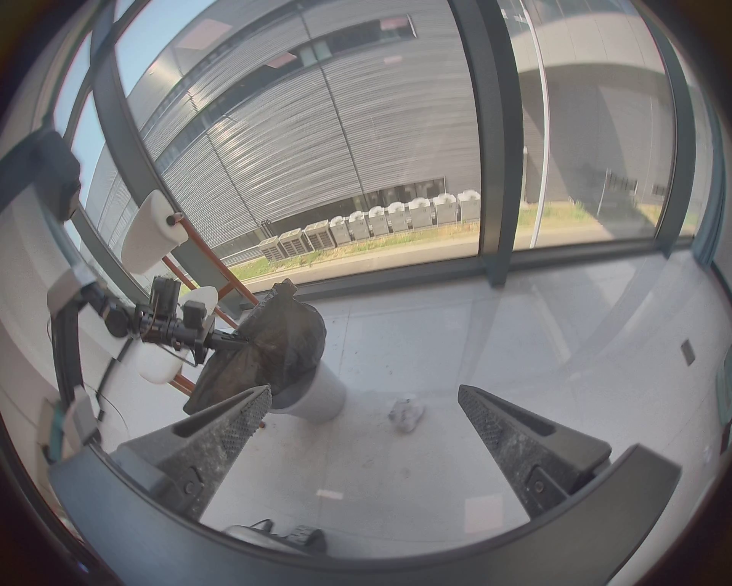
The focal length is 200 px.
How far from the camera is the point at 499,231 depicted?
60.1cm

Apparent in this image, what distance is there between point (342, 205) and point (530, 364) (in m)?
0.918

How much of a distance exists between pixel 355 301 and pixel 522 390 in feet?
2.494

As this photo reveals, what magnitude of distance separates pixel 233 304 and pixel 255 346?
0.968 meters

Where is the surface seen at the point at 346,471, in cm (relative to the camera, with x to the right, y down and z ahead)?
(-5.4, 52.6, 46.4)

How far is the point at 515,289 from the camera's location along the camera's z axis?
0.717 metres

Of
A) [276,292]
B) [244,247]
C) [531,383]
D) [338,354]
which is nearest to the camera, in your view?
[276,292]

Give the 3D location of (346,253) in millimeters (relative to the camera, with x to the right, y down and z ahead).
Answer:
(-90, -201, 957)

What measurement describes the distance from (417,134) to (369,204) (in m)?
0.326

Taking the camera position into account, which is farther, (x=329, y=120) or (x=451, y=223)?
(x=451, y=223)

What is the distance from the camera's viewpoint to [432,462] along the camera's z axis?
0.425 m

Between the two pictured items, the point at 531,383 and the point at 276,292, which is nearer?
the point at 276,292

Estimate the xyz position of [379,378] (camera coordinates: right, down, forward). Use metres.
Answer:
(0.049, 0.293, 0.654)

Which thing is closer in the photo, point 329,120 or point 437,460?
point 437,460

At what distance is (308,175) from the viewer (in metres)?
0.700

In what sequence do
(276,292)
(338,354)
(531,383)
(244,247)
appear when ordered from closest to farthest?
1. (276,292)
2. (531,383)
3. (338,354)
4. (244,247)

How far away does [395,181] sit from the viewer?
2.266 feet

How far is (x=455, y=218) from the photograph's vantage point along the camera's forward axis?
756 mm

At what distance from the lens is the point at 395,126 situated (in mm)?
544

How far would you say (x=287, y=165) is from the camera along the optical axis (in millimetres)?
669

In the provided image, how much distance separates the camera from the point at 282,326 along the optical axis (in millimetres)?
384

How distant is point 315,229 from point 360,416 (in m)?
0.787

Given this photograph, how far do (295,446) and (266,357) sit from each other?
42.0cm
